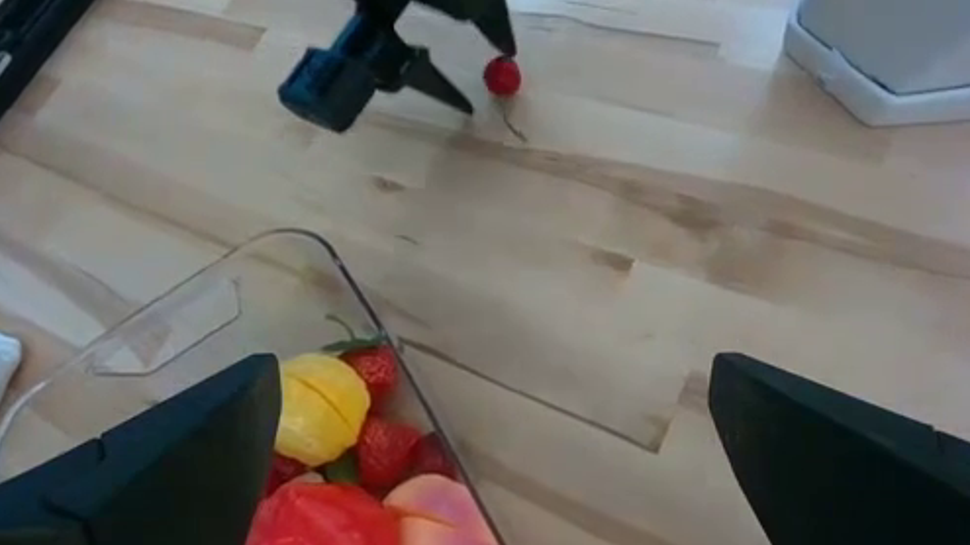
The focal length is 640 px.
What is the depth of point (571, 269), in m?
0.338
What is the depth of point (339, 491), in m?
0.255
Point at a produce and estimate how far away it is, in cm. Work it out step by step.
Location: (324, 389)
Opposite edges: (318, 466), (327, 355)
Span in pixels = √((327 − 318)² + (466 − 355)²) = 111 px
Physical span ≈ 4.9 cm
Depth = focal length × physical span ÷ span in pixels = 640 × 4.9 ÷ 111 = 28.3 cm
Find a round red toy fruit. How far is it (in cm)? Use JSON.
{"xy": [324, 540], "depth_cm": 23.8}
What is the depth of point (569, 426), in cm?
30.6
